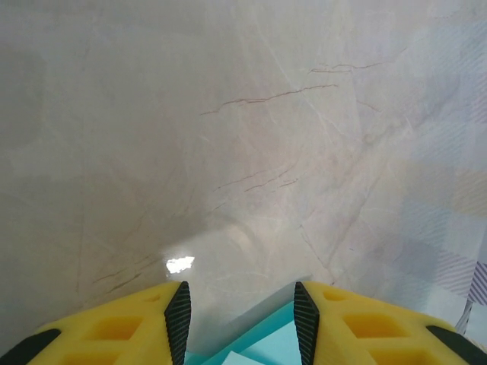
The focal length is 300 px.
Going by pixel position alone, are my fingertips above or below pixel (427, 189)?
below

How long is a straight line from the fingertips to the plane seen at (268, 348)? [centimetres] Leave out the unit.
5.6

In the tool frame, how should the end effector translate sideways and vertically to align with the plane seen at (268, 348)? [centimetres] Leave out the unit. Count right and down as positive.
[1.2, 5.1]

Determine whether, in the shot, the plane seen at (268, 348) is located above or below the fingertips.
below

